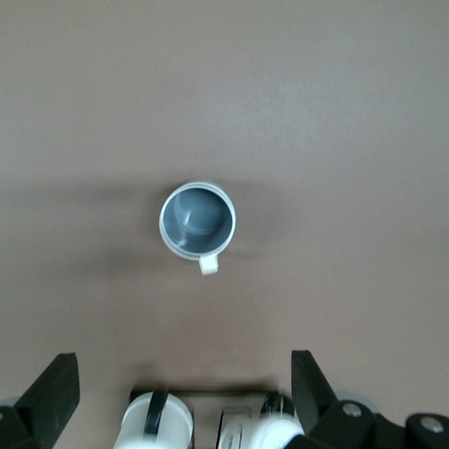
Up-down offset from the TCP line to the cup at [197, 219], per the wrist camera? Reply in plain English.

Looks like 3.1 cm up.

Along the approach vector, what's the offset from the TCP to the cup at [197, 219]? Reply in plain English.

32.5 cm forward.

